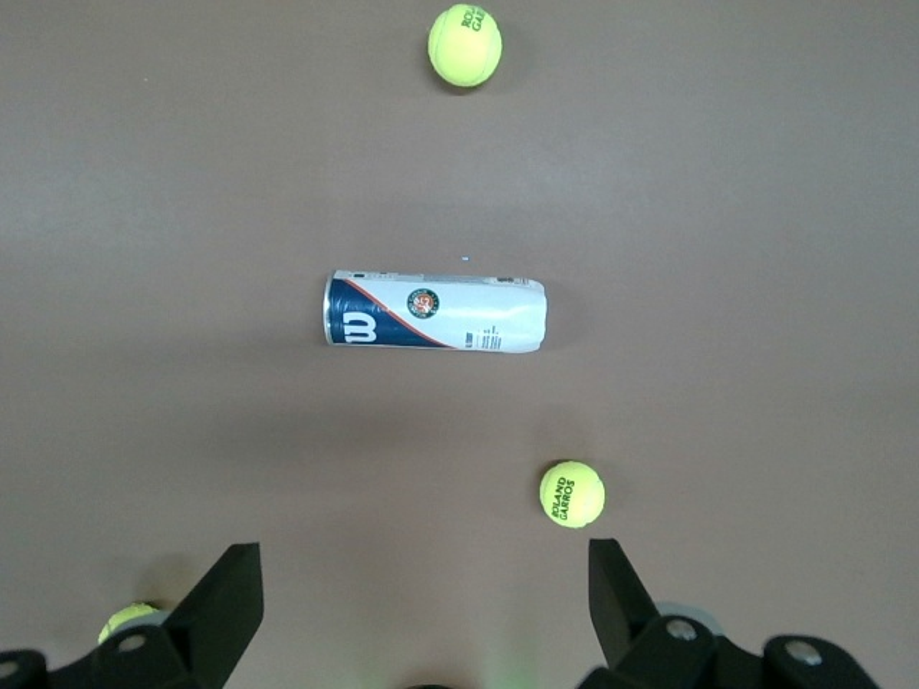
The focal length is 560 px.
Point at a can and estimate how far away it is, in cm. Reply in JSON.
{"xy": [371, 309], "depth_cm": 52.1}
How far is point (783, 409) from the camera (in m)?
0.618
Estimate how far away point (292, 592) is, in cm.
65.6
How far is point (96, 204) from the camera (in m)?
0.573
